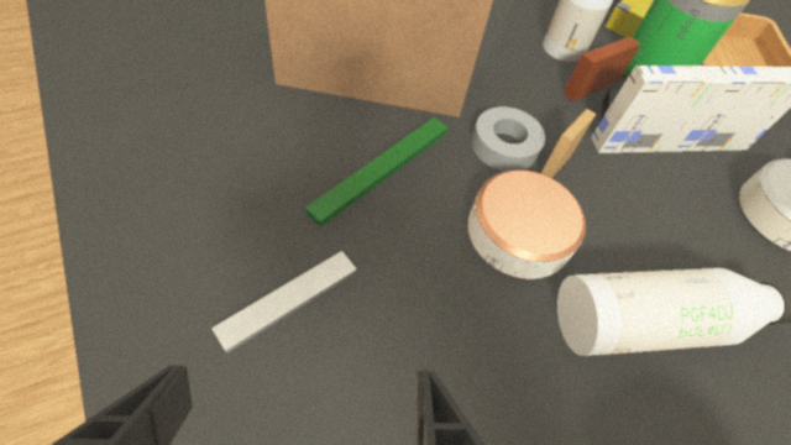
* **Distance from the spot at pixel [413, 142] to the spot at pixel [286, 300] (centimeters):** 18.1
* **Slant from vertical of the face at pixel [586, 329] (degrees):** 0
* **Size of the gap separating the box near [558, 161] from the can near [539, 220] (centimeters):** 2.4
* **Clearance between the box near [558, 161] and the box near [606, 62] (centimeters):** 7.7
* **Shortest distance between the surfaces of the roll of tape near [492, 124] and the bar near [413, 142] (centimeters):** 2.4
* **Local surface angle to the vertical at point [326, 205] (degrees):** 89
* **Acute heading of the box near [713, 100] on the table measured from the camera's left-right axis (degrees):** 7
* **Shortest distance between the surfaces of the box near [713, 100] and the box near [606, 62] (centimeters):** 5.0
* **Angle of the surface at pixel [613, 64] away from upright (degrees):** 0
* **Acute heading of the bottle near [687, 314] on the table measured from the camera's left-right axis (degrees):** 6
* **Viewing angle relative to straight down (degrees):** 35
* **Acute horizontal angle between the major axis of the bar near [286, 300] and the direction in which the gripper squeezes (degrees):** 39
